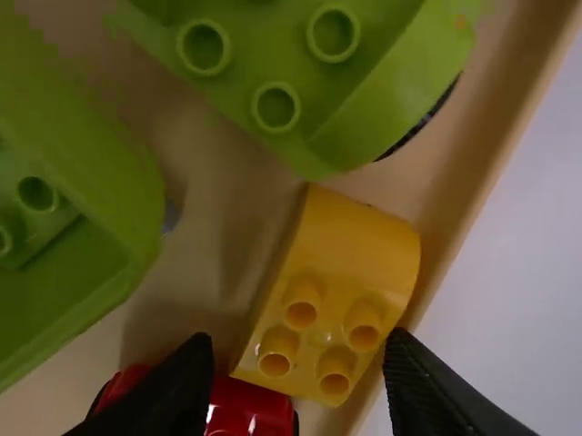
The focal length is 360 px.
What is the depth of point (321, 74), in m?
0.067
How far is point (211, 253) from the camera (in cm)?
9.9
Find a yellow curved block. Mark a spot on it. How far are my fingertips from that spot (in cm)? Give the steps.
Where the fingertips would meet: pixel (300, 350), depth ≈ 9.5 cm
Yellow curved block: pixel (350, 250), depth ≈ 7.9 cm
Forward = object depth - fingertip depth = 7.9 - 9.5 = -1.6 cm
Right of the fingertips ≈ 1.1 cm
Down from the fingertips ≈ -2.8 cm
Distance = sqrt(forward^2 + right^2 + down^2) = sqrt((-1.6)^2 + 1.1^2 + (-2.8)^2) = 3.4 cm
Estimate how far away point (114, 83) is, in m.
0.084
